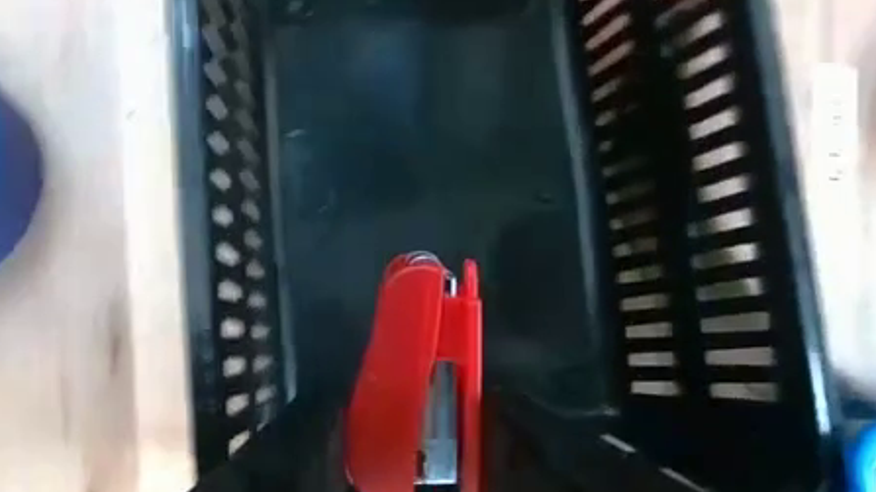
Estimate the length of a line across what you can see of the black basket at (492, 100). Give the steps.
Real size ≈ 11.0 cm
Edge pixels: (183, 231), (802, 231)
Size in the image = 802 - 183 = 619 px
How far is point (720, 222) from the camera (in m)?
0.13
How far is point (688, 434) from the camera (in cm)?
13.6
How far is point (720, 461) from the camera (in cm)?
12.9
